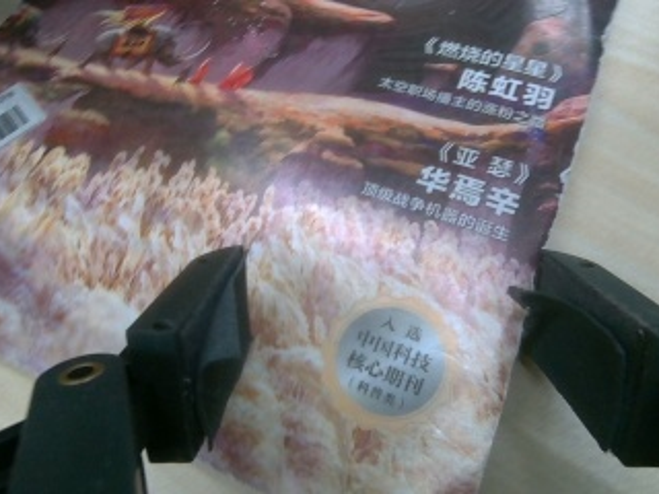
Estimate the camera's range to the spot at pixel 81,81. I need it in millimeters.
145 millimeters
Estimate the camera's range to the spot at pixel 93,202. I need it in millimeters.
128 millimeters
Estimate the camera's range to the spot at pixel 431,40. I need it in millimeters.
131 millimeters
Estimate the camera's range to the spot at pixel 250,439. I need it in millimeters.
101 millimeters
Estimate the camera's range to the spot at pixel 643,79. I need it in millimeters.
126 millimeters
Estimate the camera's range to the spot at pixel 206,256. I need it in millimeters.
89 millimeters
